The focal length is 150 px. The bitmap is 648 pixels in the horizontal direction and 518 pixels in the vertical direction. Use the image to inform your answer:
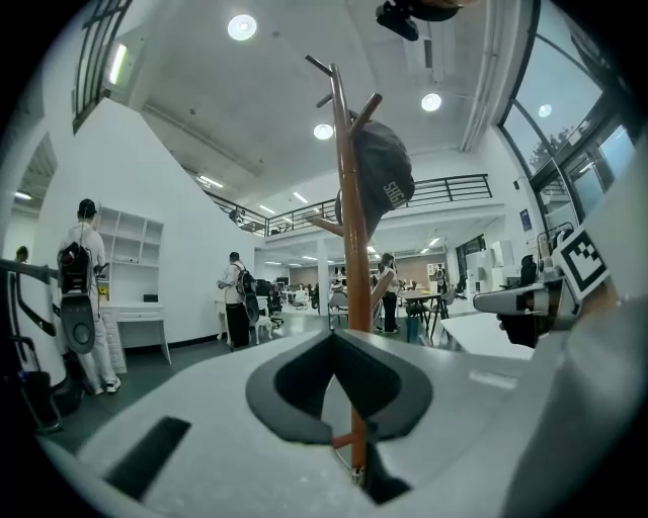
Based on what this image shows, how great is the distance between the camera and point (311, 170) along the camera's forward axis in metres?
4.93

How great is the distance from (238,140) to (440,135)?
596.2cm

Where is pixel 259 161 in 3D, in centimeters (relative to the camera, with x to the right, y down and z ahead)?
(-232.5, -331.3, 453.4)

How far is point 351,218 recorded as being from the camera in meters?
0.21

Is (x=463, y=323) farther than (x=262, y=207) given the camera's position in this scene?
No

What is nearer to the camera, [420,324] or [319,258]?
[420,324]

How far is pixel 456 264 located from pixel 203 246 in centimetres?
808.1

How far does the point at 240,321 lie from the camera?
2.15 meters

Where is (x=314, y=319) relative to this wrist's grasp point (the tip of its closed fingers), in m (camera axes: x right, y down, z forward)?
(-0.345, 1.592, 3.759)

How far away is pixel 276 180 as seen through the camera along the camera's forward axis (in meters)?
5.45

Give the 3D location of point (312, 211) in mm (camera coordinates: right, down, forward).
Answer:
(-487, -1492, 4913)

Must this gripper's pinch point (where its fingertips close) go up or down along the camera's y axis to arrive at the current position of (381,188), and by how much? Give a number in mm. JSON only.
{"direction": "up", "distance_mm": 171}

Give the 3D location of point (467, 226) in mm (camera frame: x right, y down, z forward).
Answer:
(3985, -884, 3418)

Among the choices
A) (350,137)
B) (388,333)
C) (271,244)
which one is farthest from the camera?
(271,244)

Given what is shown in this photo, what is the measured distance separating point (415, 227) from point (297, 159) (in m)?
4.20

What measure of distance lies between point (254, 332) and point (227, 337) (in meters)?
0.53

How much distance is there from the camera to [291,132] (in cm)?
355.8

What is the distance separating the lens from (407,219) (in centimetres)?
355.6

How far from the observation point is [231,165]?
4469 millimetres

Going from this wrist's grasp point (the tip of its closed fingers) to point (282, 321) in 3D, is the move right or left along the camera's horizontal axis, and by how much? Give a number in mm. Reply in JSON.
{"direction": "left", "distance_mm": 1093}

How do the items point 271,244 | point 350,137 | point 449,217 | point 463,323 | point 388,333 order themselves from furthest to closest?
point 271,244 → point 449,217 → point 388,333 → point 463,323 → point 350,137

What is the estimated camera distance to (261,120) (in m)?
3.13

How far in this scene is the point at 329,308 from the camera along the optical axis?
9.832 ft

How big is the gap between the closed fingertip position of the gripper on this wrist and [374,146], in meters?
0.28

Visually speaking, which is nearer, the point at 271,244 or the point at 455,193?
the point at 455,193

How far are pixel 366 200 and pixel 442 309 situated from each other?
2.69 meters

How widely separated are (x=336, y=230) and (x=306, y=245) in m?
4.63
